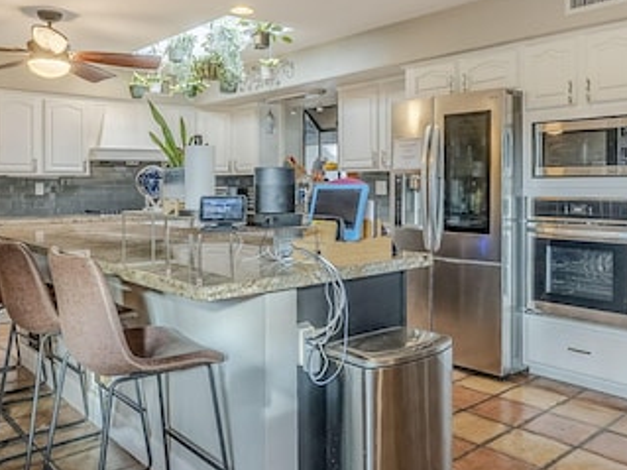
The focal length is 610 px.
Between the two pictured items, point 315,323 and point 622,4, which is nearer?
point 315,323

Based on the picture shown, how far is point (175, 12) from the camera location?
4169 mm

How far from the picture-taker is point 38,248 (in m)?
3.23

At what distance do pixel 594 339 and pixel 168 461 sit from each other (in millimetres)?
2395

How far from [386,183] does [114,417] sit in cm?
324

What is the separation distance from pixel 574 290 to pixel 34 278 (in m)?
2.86

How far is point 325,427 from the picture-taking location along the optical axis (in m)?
2.19

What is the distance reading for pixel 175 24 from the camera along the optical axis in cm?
446

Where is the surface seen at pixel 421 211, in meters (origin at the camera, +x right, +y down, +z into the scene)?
(0.74, -0.17, 4.15)

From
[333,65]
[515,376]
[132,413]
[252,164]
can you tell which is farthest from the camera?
[252,164]

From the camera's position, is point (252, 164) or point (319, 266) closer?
point (319, 266)

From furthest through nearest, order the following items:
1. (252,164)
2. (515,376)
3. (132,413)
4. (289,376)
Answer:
(252,164), (515,376), (132,413), (289,376)

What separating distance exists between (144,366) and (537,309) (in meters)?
2.64

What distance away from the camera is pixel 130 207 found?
6.86 metres

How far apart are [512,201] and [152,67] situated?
99.4 inches

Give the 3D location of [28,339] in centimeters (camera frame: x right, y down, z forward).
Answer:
(-184, 66, 413)

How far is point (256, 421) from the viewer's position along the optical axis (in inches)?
79.5

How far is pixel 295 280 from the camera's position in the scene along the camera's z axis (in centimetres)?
196

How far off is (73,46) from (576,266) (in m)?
4.28

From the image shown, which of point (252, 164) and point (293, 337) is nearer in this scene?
point (293, 337)

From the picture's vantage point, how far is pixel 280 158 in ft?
22.3

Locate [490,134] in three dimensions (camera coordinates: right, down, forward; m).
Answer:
(1.08, -0.62, 3.66)

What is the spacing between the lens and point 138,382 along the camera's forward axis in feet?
8.91
